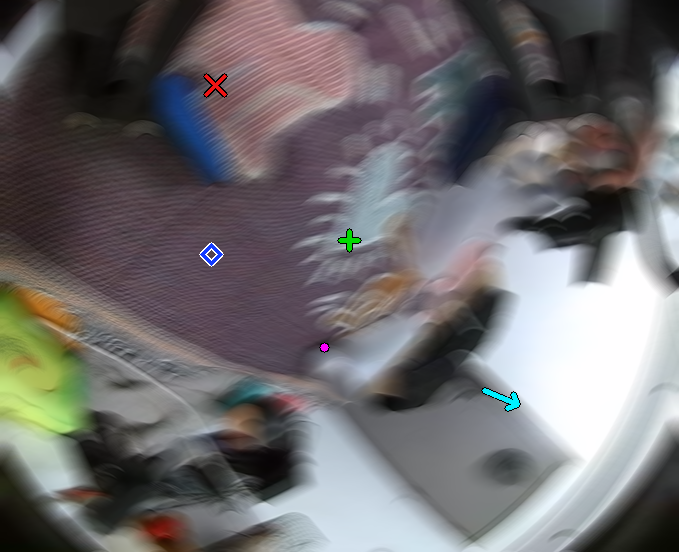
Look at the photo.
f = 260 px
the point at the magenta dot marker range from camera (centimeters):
32.4
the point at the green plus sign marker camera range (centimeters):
24.5
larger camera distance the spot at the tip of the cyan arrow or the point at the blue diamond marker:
spot at the tip of the cyan arrow
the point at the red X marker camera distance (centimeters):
10.2
